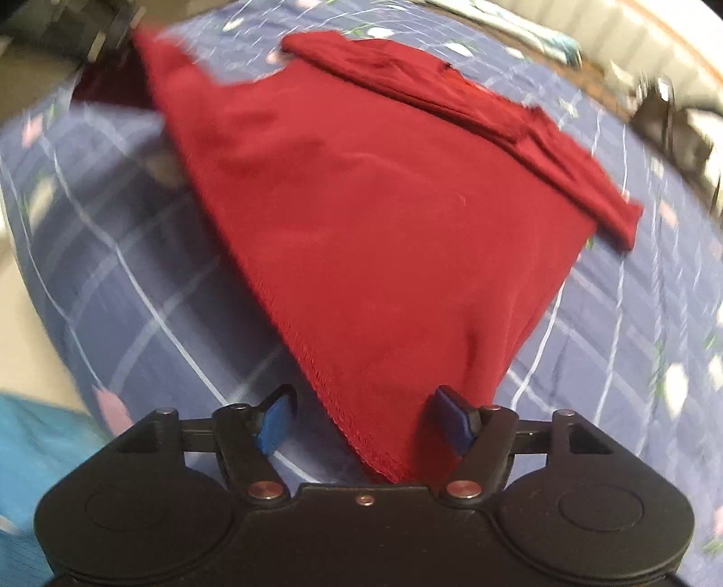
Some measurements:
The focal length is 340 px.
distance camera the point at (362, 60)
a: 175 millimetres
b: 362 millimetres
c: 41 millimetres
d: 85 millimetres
b: 362 millimetres
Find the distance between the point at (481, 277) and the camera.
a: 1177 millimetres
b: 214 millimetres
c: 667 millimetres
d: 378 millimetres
b: 214 millimetres
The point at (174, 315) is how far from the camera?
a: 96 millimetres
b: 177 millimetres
b: 177 millimetres
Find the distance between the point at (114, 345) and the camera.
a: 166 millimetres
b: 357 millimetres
a: 166 millimetres
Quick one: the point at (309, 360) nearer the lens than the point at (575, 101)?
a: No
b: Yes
b: Yes
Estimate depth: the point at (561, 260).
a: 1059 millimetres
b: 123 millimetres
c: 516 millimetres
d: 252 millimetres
d: 252 millimetres
